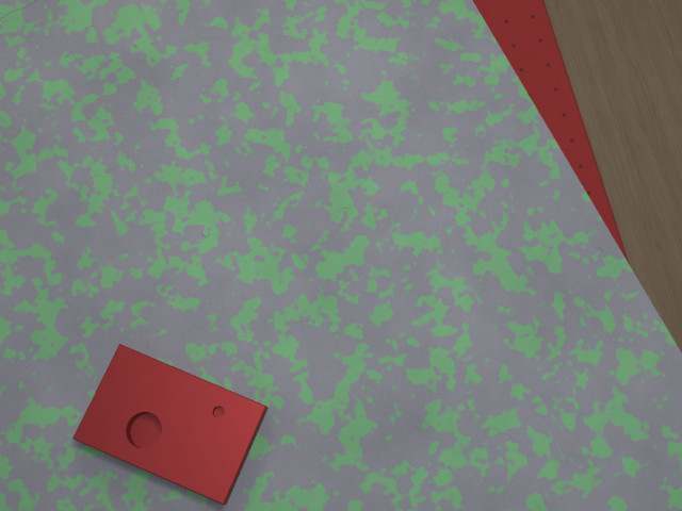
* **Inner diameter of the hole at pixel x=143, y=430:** 17 mm
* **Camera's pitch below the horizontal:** 74°
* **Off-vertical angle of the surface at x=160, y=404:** 90°
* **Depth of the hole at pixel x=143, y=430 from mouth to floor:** 9 mm
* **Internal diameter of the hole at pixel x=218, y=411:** 5 mm
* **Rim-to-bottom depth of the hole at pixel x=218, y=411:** 5 mm
